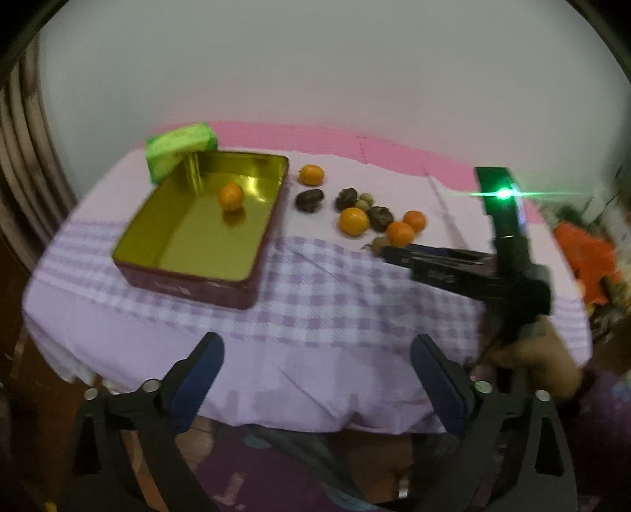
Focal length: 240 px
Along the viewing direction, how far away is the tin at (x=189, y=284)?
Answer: Around 20.5 centimetres.
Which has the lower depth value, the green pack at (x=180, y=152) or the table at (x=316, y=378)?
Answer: The table is closer to the camera.
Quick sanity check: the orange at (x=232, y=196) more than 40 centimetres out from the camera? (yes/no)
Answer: no
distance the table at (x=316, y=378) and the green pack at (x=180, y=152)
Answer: It comes to 39.7 centimetres.
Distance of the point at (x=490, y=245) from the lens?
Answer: I'd say 37.0 centimetres.
